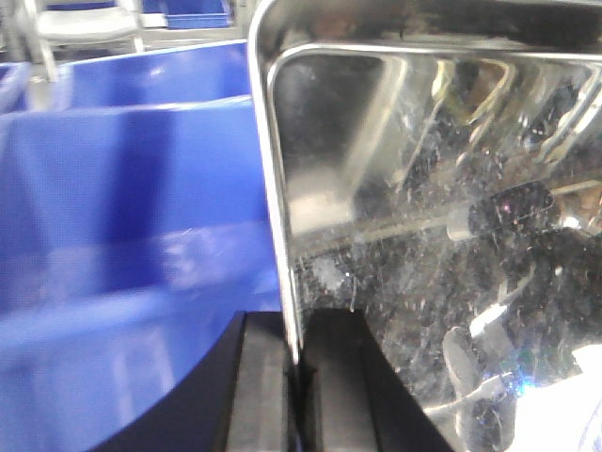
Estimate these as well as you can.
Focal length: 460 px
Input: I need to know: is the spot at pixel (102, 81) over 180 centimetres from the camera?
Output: No.
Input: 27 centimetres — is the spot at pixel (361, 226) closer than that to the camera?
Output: Yes.
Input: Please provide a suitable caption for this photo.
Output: A close view from a gripper shows a pale curved rim dividing a smooth blue surface from a speckled, scuffed grey one.
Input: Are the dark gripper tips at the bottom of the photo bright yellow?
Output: No, the gripper tips at the bottom of the photo are black.
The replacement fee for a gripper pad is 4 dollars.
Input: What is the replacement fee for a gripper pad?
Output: The replacement fee for a gripper pad is 4 dollars.
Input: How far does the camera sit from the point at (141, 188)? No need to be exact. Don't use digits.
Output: Fifty-six centimetres.
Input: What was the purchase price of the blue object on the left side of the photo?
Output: The purchase price of the blue object cannot be determined from the photo.
